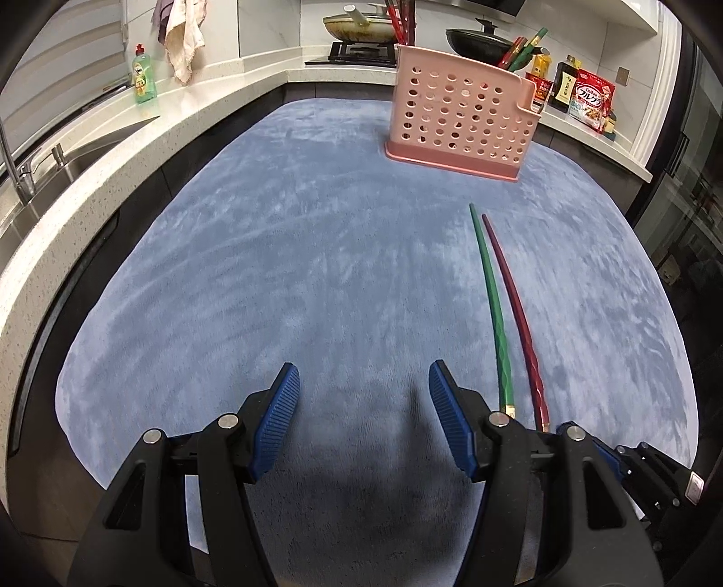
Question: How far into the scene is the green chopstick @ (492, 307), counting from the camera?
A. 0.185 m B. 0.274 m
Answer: A

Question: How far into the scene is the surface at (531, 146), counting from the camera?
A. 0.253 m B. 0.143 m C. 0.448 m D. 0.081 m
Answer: C

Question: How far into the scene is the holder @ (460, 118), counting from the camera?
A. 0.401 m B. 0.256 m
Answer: B

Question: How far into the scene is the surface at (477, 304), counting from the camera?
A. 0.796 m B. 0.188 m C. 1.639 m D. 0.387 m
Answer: B

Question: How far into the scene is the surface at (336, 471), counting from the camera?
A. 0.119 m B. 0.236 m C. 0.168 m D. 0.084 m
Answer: A

